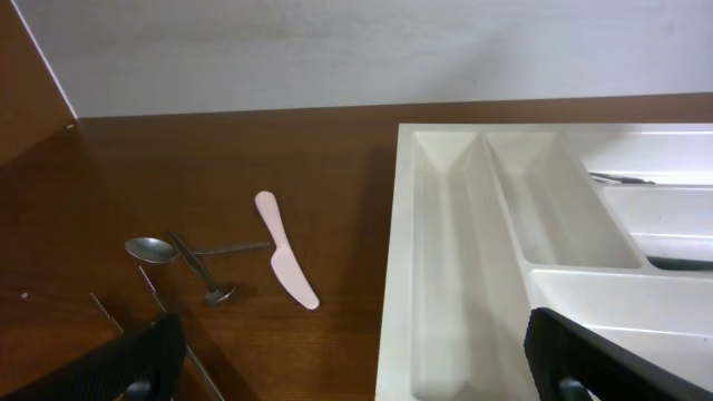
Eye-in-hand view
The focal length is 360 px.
Should an alarm that triggers when the handle near 265,202 is left of the gripper in the camera view stay silent?

no

Zoomed in at the bottom of this image and scrolling up, which of the handle near 265,202 or the white plastic utensil near 285,267 comes into view first?

the white plastic utensil

